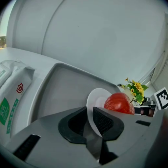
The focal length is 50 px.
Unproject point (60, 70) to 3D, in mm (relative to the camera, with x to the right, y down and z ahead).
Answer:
(-80, -47, 161)

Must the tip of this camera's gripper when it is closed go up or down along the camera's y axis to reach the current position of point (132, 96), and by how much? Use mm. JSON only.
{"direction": "down", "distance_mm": 40}

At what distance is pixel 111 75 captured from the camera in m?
0.55

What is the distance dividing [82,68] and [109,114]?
0.40 metres

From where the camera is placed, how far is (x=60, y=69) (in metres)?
0.16

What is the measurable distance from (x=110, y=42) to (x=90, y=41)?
0.510 feet

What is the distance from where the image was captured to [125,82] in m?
0.76

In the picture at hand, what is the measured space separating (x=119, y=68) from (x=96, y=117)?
0.60 metres

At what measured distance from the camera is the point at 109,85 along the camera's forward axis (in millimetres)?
276

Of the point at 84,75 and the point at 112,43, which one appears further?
the point at 112,43

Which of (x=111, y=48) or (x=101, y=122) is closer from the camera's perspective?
(x=101, y=122)

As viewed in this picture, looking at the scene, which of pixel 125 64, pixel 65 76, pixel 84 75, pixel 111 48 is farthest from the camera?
pixel 125 64

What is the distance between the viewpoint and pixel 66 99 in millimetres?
113

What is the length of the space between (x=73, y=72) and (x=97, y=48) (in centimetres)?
28.0

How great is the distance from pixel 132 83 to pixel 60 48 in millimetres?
569

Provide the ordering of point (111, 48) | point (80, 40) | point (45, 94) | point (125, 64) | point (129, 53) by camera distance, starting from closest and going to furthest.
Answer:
point (45, 94), point (80, 40), point (111, 48), point (129, 53), point (125, 64)

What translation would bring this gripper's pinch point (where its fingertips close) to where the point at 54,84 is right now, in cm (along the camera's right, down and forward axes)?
(-9.4, -5.1, 1.1)

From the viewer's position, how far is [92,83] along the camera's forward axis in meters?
0.21

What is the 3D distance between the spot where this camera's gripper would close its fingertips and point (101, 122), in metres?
0.04

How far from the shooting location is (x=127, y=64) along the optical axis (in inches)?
17.57

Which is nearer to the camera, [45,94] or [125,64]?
[45,94]

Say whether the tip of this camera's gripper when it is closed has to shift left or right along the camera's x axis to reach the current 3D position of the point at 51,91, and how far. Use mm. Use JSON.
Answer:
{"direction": "left", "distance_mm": 94}

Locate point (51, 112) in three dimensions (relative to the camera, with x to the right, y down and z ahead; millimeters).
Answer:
(-64, 55, 80)

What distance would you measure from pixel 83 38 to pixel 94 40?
0.08 m

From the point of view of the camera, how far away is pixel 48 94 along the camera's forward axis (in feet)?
0.32

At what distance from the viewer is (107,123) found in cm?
5.1

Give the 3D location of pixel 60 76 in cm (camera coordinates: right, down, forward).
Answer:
(-7.2, -2.1, 14.4)
